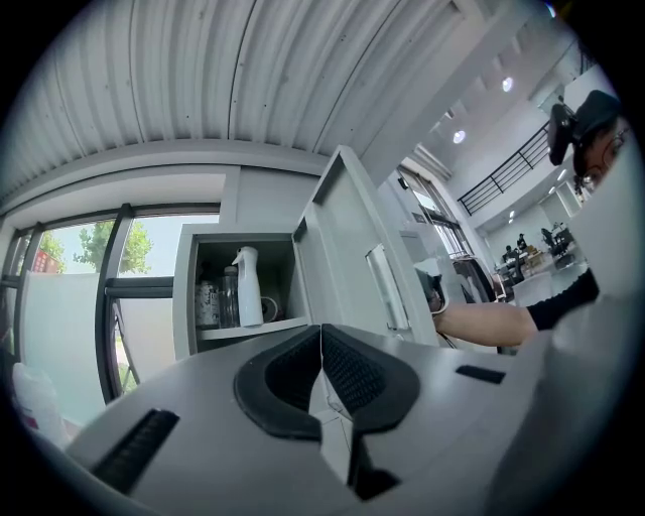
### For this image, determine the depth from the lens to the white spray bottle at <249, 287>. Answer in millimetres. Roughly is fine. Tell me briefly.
Around 338 mm.

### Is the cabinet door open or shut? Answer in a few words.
It is open.

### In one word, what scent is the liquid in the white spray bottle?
Unknown

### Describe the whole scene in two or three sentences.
A wide fisheye view looks past a pale gripper with black textured pads towards a small white cabinet holding a few containers. On the right, a person in dark headgear reaches an arm towards the gripper's side of the room. Behind are large windows with trees outside, a ribbed white ceiling and an upper level with a dark railing.

